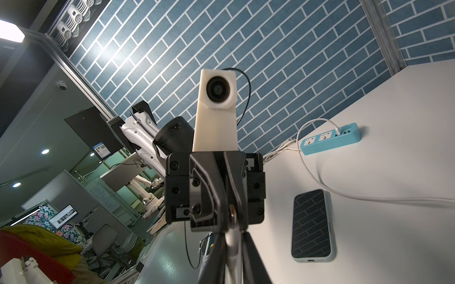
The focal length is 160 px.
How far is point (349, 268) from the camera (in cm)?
23.0
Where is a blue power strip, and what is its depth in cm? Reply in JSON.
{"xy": [327, 140], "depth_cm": 45.9}
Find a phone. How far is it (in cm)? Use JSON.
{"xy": [313, 241], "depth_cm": 28.1}
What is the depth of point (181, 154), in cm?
14.9
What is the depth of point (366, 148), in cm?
38.1
